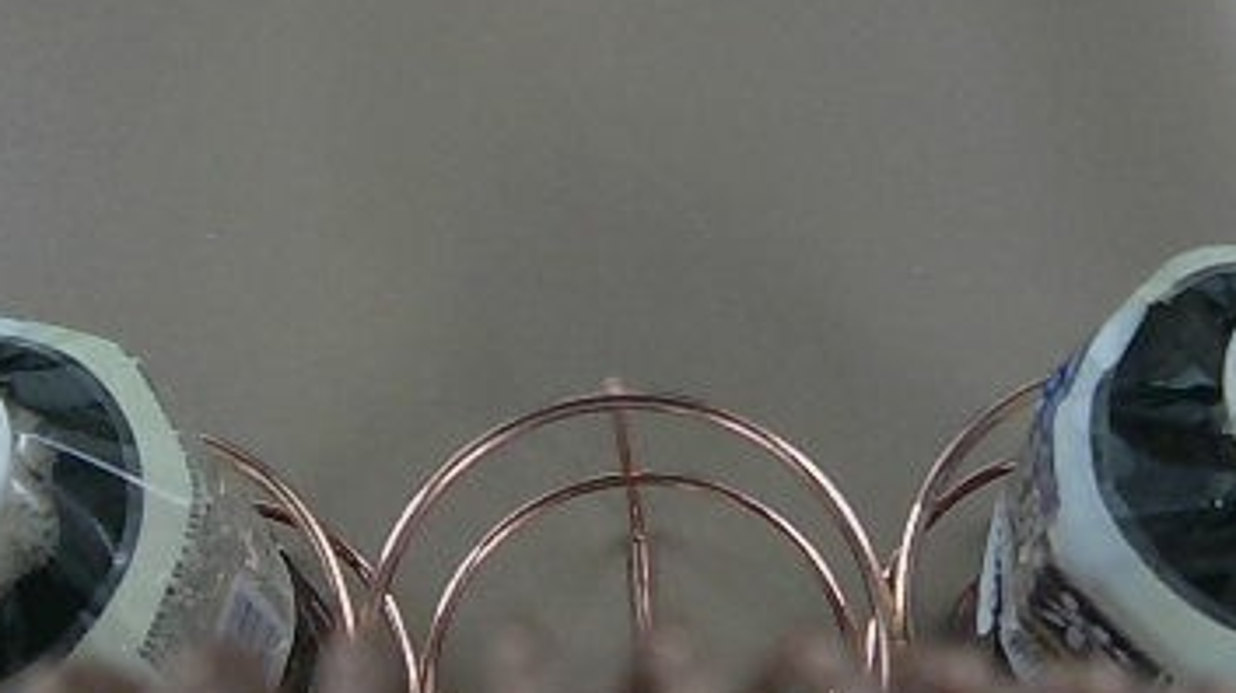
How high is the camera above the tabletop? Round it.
38 cm.

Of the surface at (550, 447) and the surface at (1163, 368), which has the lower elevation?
The surface at (550, 447).

